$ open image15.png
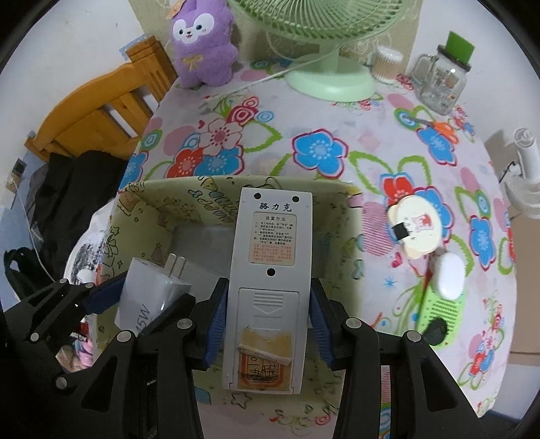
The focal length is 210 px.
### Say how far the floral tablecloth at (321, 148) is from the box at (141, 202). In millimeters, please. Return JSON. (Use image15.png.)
{"result_mm": 223}

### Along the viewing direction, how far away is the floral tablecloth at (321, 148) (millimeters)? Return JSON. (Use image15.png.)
{"result_mm": 254}

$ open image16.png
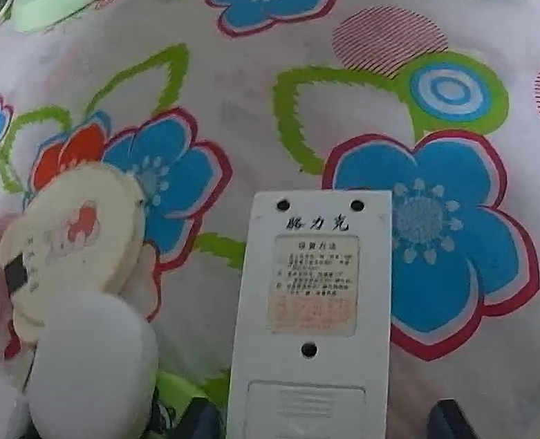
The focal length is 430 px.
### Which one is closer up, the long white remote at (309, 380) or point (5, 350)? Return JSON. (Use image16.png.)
{"result": "long white remote at (309, 380)"}

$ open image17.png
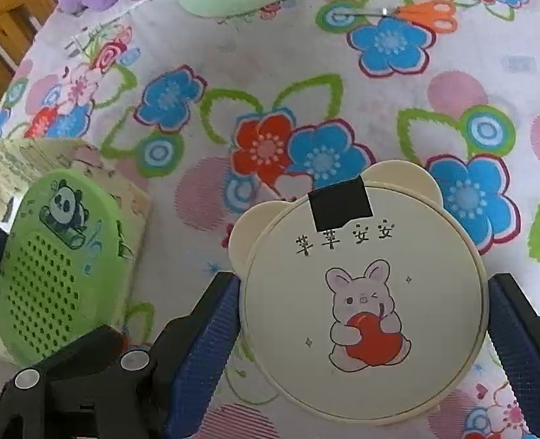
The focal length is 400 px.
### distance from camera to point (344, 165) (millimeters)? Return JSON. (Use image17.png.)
{"result_mm": 303}

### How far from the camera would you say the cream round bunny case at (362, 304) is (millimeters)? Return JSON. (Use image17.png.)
{"result_mm": 110}

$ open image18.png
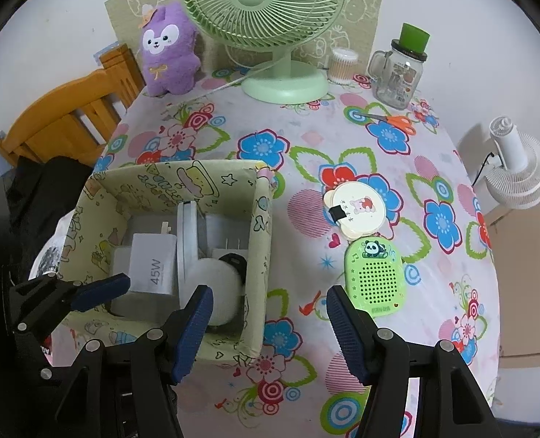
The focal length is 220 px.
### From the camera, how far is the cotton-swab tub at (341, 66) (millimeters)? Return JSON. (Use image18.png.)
{"result_mm": 364}

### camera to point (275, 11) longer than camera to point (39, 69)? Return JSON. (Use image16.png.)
{"result": false}

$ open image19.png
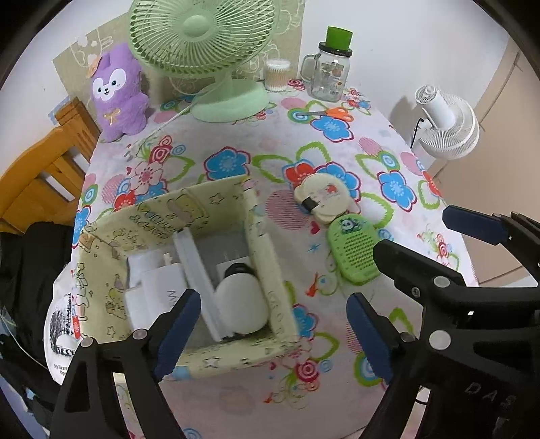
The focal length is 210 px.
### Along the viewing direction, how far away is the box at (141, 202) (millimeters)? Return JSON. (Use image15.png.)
{"result_mm": 169}

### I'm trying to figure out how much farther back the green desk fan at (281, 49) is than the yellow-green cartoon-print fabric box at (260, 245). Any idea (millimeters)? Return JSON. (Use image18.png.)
{"result_mm": 117}

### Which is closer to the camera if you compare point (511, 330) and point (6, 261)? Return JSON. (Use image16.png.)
{"result": "point (511, 330)"}

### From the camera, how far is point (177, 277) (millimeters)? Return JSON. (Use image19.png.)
{"result_mm": 180}

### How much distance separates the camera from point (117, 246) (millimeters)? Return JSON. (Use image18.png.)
{"result_mm": 227}

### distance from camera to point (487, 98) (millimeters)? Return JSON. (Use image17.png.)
{"result_mm": 294}

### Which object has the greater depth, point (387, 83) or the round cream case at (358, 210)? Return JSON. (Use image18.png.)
{"result": "point (387, 83)"}

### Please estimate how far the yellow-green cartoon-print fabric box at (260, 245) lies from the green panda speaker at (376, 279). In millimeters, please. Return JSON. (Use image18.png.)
{"result_mm": 149}

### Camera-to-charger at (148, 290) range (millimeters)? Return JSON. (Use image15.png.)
{"result_mm": 116}

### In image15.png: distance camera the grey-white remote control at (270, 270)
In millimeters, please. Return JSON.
{"result_mm": 109}

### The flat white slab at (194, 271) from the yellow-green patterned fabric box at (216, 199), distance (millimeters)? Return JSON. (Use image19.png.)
{"result_mm": 72}

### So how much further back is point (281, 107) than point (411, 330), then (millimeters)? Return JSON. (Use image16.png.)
{"result_mm": 55}

